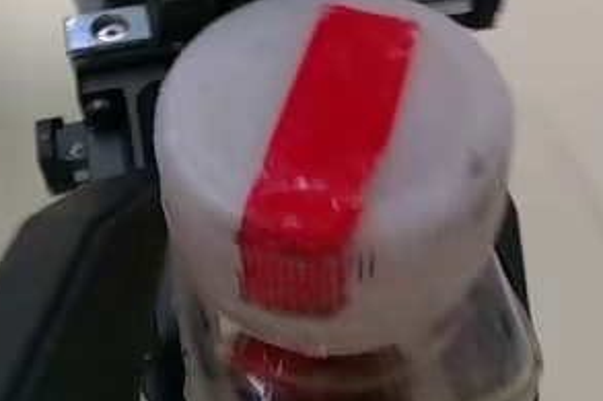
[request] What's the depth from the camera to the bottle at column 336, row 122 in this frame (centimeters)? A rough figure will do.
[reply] about 9 centimeters
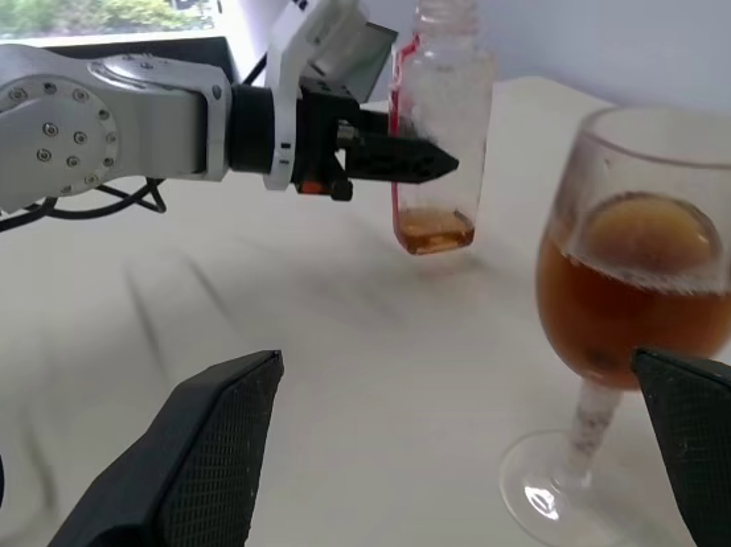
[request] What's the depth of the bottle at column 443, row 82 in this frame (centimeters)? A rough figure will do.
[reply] about 32 centimeters
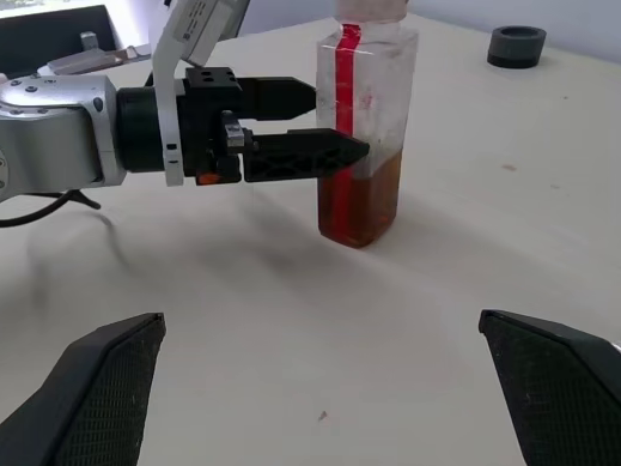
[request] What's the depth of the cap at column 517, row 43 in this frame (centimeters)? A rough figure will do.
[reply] about 57 centimeters
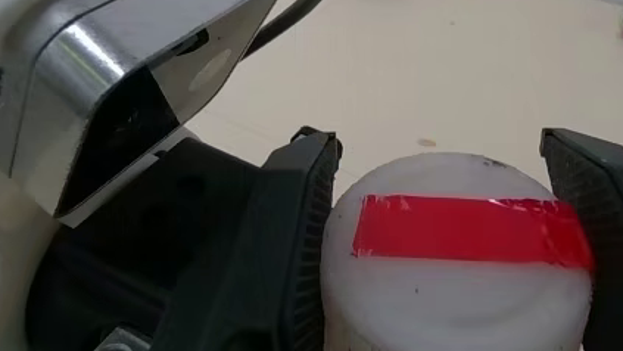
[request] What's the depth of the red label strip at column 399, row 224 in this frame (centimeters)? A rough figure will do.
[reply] about 8 centimeters
